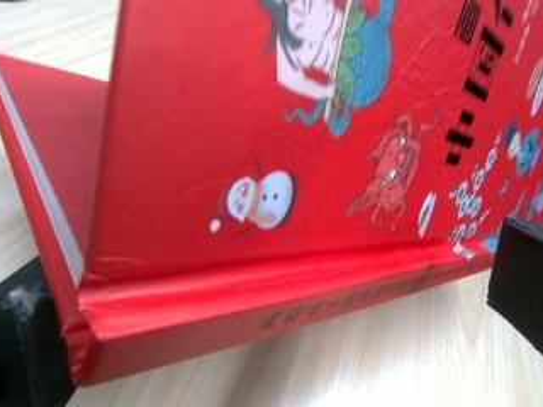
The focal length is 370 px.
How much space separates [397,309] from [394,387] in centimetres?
4.7

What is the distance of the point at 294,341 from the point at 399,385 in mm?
58

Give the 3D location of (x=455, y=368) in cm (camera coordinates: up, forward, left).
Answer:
(-9.1, 19.9, -10.1)

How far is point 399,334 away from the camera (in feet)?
0.67

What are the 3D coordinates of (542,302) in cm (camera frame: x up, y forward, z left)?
(-2.0, 7.1, -5.3)

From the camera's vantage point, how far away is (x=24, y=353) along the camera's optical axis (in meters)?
0.05

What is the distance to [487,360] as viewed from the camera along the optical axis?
0.21 m

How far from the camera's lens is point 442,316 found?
0.22 metres

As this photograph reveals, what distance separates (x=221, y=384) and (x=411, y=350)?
10.6 cm

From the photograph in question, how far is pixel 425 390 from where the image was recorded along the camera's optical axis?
0.603 feet

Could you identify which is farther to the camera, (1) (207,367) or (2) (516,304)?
(1) (207,367)

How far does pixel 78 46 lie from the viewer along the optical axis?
30.4cm

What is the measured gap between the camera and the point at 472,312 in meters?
0.23

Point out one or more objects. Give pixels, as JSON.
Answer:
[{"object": "red book", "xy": [326, 160]}]

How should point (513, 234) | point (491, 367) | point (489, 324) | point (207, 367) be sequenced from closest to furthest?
1. point (513, 234)
2. point (207, 367)
3. point (491, 367)
4. point (489, 324)

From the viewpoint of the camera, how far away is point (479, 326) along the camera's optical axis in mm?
224

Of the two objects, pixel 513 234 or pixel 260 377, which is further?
pixel 260 377

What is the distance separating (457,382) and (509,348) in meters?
0.06
